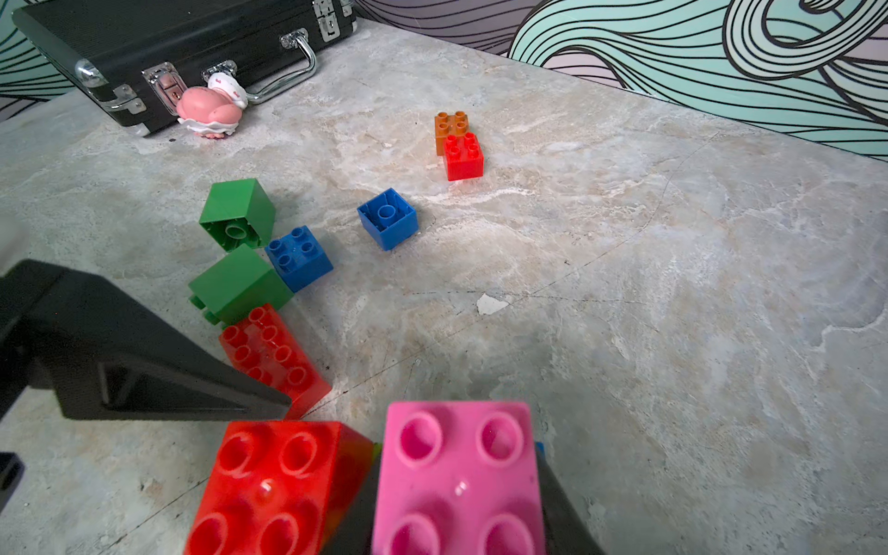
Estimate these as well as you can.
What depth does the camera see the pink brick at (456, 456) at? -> 0.067 metres.
